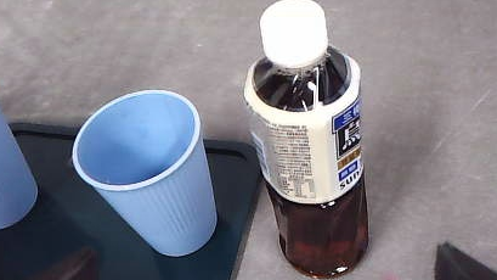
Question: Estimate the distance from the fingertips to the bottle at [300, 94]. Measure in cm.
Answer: 14.7 centimeters.

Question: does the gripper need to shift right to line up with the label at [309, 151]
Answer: Yes.

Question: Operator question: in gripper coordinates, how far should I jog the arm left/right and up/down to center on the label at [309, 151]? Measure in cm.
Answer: 2.1 centimeters right, 3.8 centimeters down.

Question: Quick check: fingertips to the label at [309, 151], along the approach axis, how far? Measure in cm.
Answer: 15.1 centimeters.

